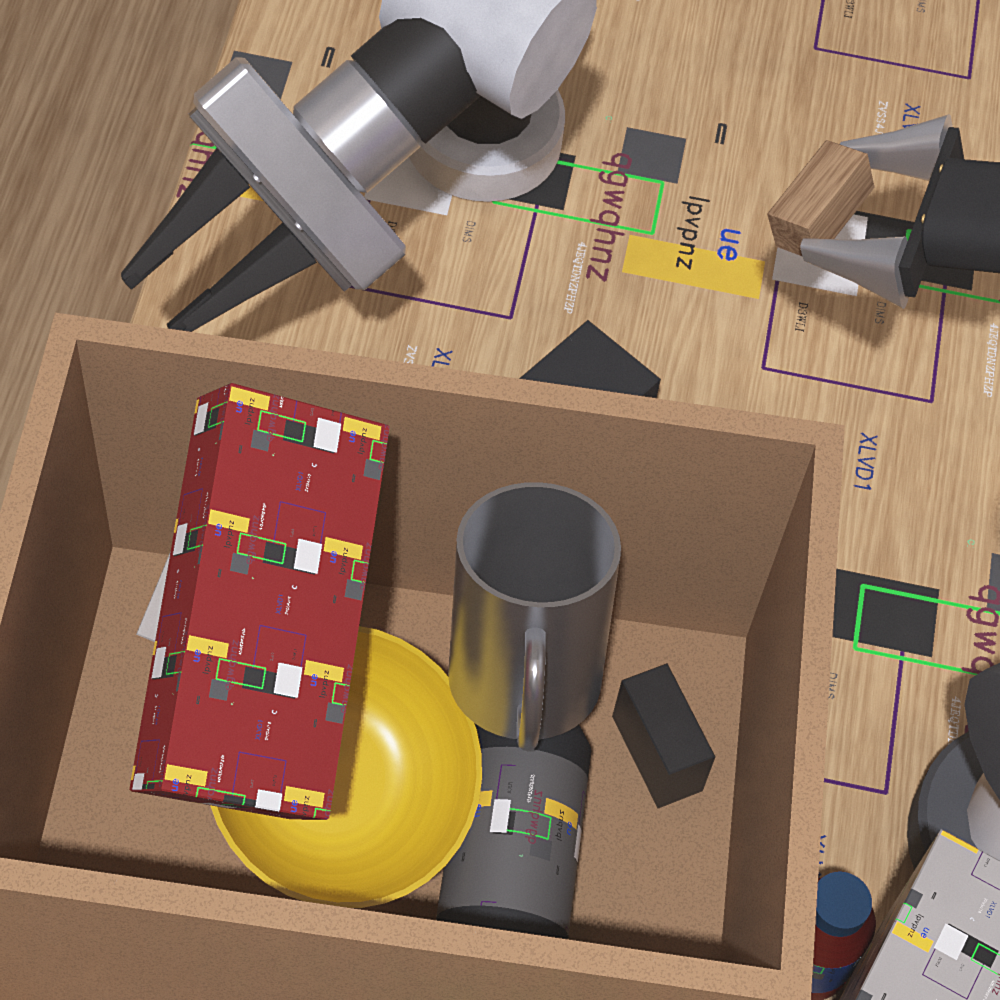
Q1. Depth estimate for the block located at <821, 197>, please. Tell me briefly.
A1. Estimated at 116.8 cm.

Q2. Depth estimate for the spot at <667, 388>, please. Tell me briefly.
A2. Estimated at 139.8 cm.

Q3. Depth estimate for the spot at <780, 477>, please. Tell me briefly.
A3. Estimated at 115.6 cm.

Q4. Depth estimate for the mug located at <529, 637>, please. Tell me briefly.
A4. Estimated at 106.8 cm.

